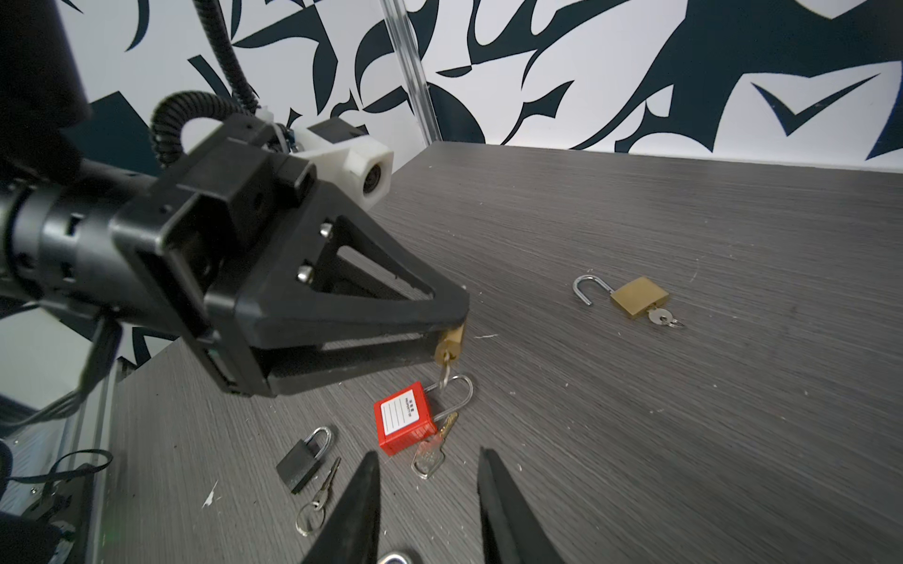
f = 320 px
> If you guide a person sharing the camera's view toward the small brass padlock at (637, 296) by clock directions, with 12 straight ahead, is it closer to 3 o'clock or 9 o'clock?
3 o'clock
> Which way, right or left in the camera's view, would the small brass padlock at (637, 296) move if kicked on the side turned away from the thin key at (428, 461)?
left
